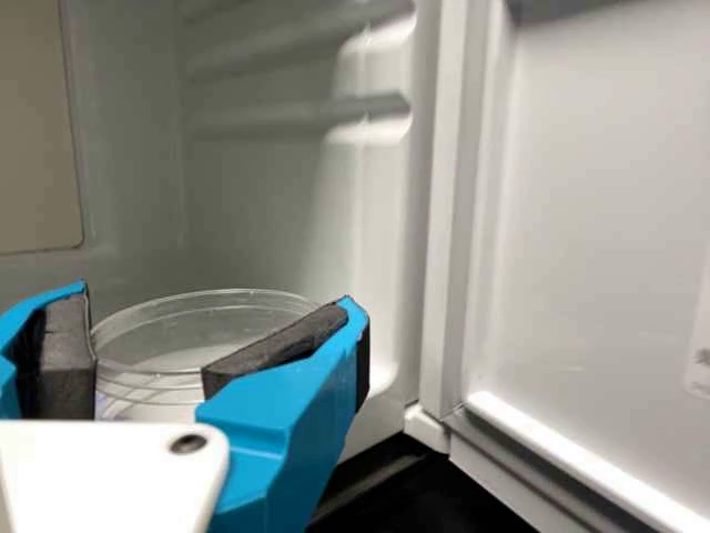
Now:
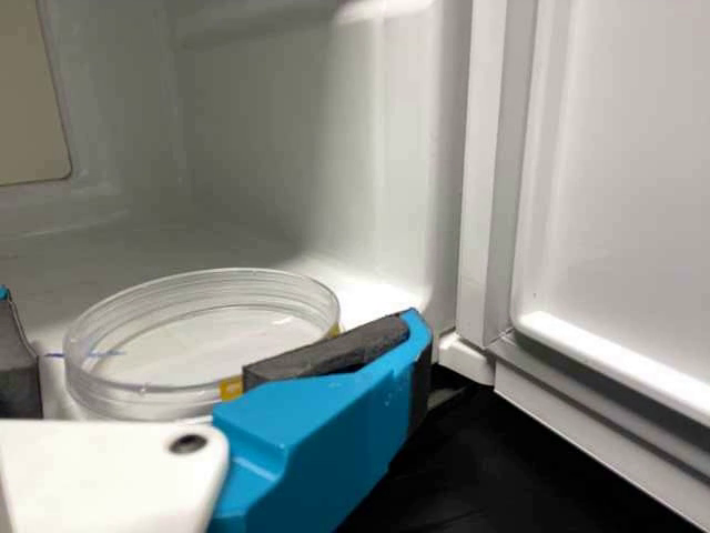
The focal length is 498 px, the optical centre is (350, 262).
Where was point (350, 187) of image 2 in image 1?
[331, 269]
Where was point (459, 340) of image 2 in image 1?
[422, 411]
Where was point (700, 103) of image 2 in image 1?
[596, 240]
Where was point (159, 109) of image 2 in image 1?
[166, 182]
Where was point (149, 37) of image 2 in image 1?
[162, 120]
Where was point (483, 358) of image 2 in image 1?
[440, 428]
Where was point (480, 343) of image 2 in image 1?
[438, 415]
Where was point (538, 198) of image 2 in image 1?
[482, 296]
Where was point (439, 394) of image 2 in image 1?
[405, 459]
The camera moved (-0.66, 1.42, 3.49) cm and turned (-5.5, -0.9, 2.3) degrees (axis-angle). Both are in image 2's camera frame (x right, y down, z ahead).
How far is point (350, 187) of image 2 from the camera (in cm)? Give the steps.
In image 1: (331, 269)
Lens distortion: small
Without the rotation = (331, 269) rotated by (5.5, 0.9, -2.3) degrees = (338, 222)
Disparity in y = 222 - 187 = 35 px
Pixels from centre = 222 - 262 = -40 px
Depth = (focal length · move down - pixels from centre · move ahead) / disparity = (498 · 1.42 - (-40) · 3.49) / 35 = (707.16 - (-139.6)) / 35 = 846.76 / 35 = 24.2 cm
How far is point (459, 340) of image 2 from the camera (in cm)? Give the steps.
In image 1: (422, 411)
Lens distortion: small
Without the rotation = (422, 411) rotated by (5.5, 0.9, -2.3) degrees = (433, 357)
Disparity in x = 433 - 459 = -26 px
Pixels from centre = 433 - 350 = 83 px
Depth = (focal length · move right - pixels from centre · move ahead) / disparity = (498 · (-0.66) - 83 · 3.49) / (-26) = (-328.68 - 289.67) / (-26) = -618.35 / (-26) = 23.8 cm
